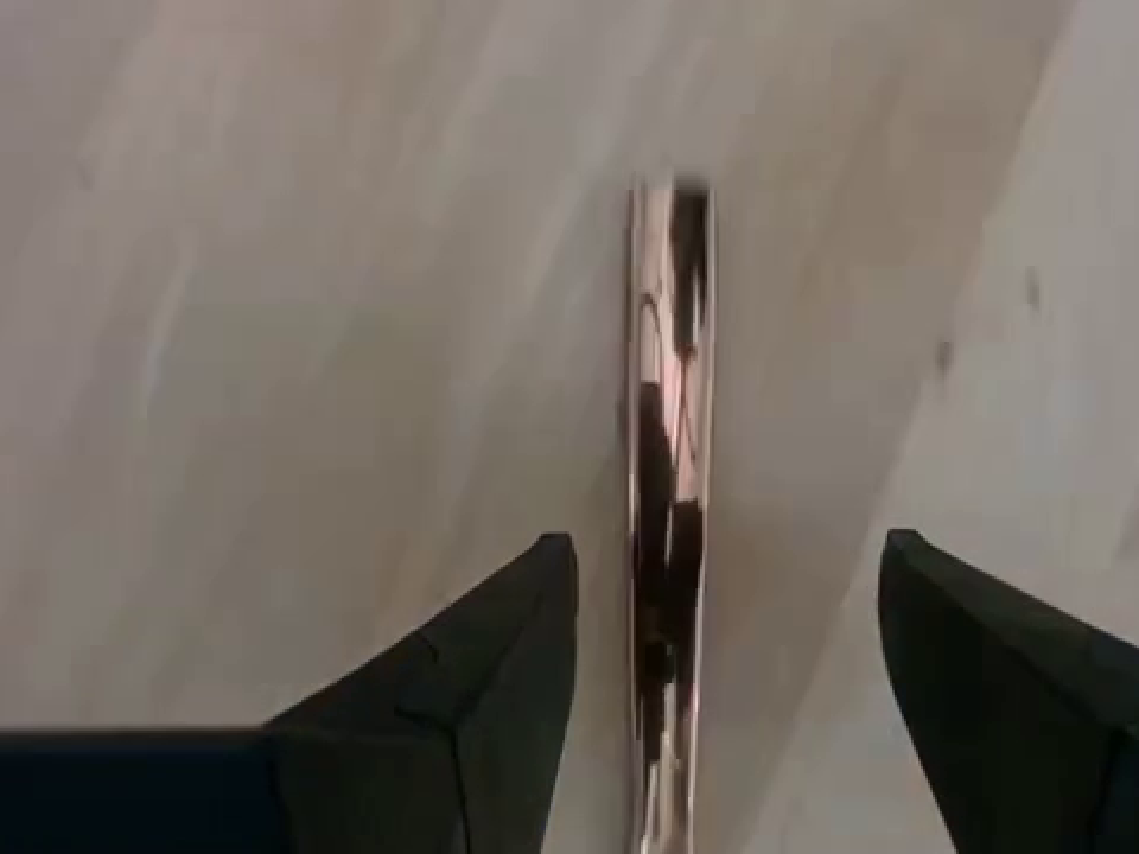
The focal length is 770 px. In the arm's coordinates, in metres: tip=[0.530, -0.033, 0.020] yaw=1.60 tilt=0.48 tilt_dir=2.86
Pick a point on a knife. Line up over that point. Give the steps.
Knife: at (667, 475)
Going straight down, the gripper lands at: (689, 552)
Offset right in the image: about -0.004 m
Offset up in the image: about 0.013 m
Image right, in the arm's axes = (cos(yaw), sin(yaw)) = (cos(1.60), sin(1.60)) = (-0.029, 1.000)
Image up, in the arm's axes = (-sin(yaw), cos(yaw)) = (-1.000, -0.029)
Move = offset right * image right + offset up * image up = -0.004 * (-0.029, 1.000) + 0.013 * (-1.000, -0.029) = (-0.013, -0.004) m
New position = tip + move = (0.530, -0.033) + (-0.013, -0.004) = (0.517, -0.037) m
Length of the move = sqrt((-0.013)^2 + (-0.004)^2) = 0.014 m
Lined up before the move (within 0.02 m)? 0.014 < 0.02, so yes
